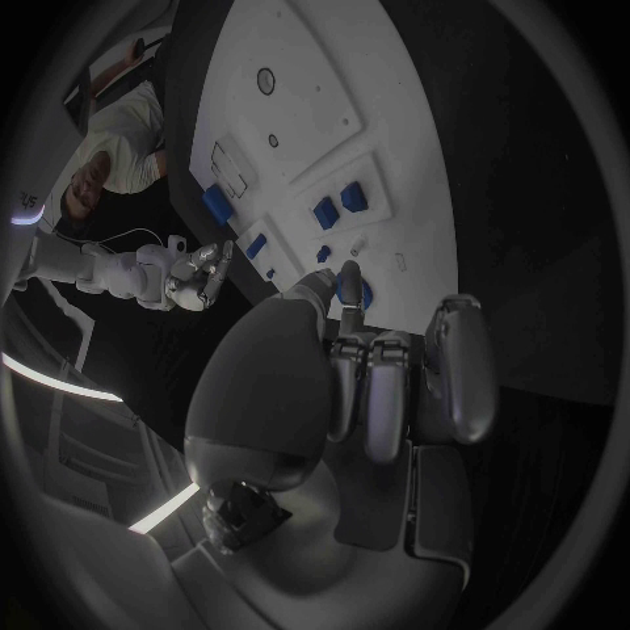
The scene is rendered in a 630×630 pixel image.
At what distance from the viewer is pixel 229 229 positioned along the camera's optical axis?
37.3 centimetres

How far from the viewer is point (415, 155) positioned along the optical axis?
10.3 cm

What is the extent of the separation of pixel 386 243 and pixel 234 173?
20.7cm

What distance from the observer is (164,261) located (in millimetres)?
241

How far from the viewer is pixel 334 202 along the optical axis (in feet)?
0.551

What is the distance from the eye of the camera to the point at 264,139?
15.2cm

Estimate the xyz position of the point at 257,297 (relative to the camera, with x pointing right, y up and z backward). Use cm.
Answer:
(-20.4, 5.3, -58.7)

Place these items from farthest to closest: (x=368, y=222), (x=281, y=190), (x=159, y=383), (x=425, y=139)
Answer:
(x=159, y=383) > (x=281, y=190) > (x=368, y=222) > (x=425, y=139)

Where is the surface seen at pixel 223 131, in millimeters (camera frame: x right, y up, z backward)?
(-128, 199, -173)

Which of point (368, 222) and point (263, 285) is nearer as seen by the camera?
point (368, 222)

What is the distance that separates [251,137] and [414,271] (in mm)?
222

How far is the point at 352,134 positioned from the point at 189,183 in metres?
0.429

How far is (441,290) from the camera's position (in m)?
0.169

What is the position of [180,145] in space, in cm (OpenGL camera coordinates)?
(-28.7, 28.6, -24.1)

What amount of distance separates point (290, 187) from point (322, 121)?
87 mm

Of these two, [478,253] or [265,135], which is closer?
[478,253]

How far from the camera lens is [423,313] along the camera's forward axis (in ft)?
0.681

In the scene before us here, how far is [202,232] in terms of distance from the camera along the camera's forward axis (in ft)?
1.639

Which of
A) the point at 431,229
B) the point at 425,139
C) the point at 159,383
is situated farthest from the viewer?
the point at 159,383

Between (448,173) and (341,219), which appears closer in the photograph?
(448,173)

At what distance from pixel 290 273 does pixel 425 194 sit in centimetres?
23.9

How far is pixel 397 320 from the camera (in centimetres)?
25.0

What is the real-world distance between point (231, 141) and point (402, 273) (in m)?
0.252
